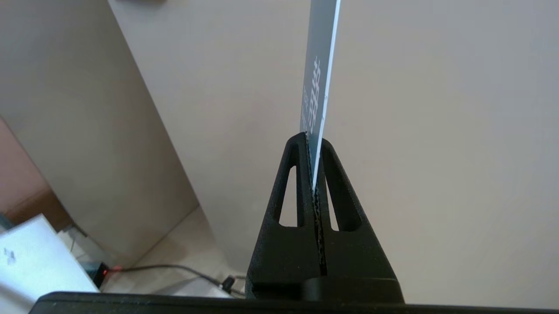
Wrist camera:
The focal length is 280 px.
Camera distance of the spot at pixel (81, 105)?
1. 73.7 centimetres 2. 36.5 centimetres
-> 1.
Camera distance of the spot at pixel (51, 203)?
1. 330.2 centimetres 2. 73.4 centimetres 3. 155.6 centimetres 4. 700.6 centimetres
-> 2.
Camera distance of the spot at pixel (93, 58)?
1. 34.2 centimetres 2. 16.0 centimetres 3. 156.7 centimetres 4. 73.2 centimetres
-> 4.
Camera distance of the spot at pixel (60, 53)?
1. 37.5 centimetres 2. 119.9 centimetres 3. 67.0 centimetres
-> 3.
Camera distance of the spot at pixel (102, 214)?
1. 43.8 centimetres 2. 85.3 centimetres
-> 2.
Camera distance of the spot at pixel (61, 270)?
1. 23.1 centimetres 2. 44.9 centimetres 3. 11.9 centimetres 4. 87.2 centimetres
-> 1.
